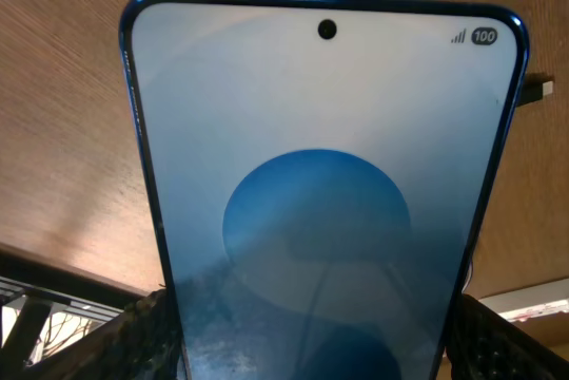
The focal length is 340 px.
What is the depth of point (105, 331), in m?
0.068
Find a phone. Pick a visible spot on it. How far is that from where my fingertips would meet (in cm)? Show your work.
Where the fingertips would meet: at (317, 312), depth ≈ 9.5 cm
Phone: at (324, 107), depth ≈ 6.9 cm
Ahead = object depth - fingertip depth = 6.9 - 9.5 = -2.6 cm
Right of the fingertips ≈ 0.2 cm
Down from the fingertips ≈ -5.0 cm
Total distance = √(ahead² + right² + down²) = √((-2.6)² + 0.2² + (-5.0)²) = 5.6 cm
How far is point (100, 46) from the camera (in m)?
0.171
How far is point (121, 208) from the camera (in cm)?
27.9
